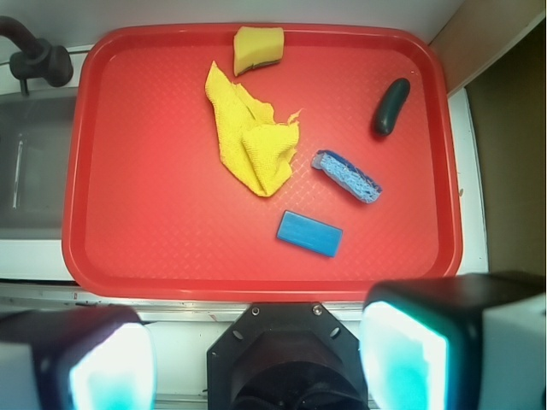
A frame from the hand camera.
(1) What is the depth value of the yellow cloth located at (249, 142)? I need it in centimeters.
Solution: 26.5
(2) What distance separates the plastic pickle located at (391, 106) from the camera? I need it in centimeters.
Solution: 29.1
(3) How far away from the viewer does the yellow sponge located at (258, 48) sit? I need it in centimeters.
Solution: 29.1
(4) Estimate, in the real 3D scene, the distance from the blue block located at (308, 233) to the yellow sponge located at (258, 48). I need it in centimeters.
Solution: 20.0
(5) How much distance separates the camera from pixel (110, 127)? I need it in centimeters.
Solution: 29.7
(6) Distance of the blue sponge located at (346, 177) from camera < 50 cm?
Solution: yes
